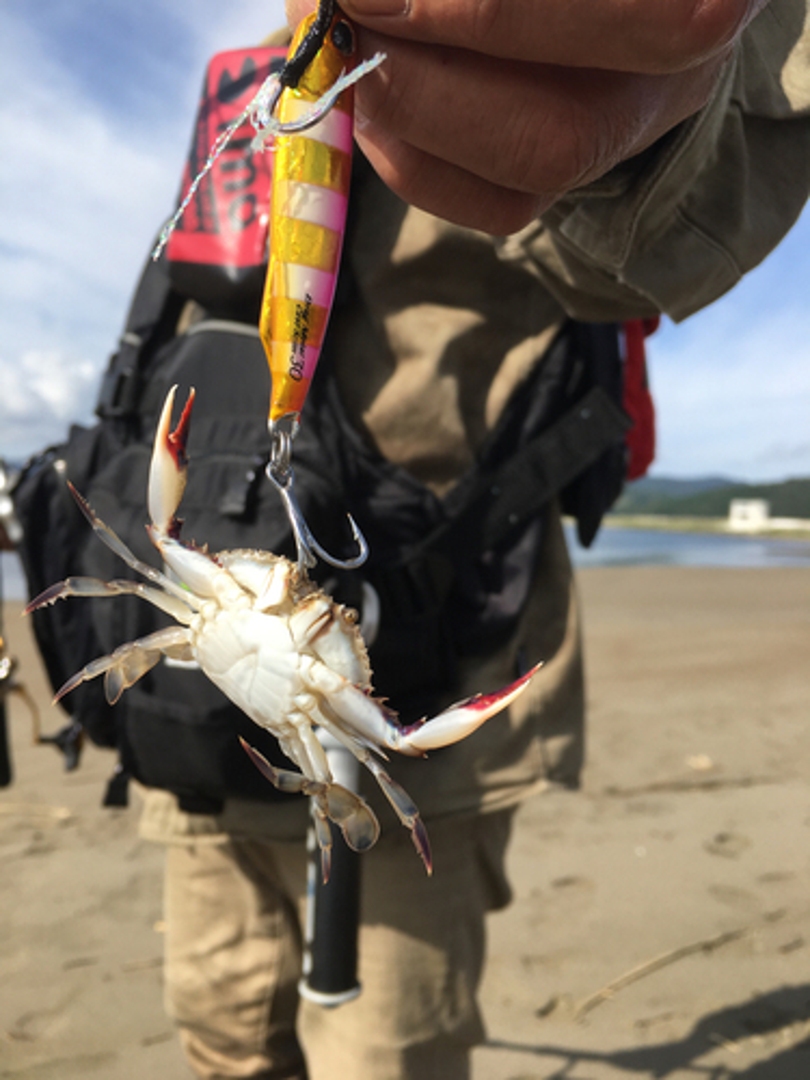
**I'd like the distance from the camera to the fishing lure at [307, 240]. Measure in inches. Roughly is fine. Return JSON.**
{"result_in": 7}

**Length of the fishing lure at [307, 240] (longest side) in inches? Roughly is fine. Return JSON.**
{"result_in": 3}

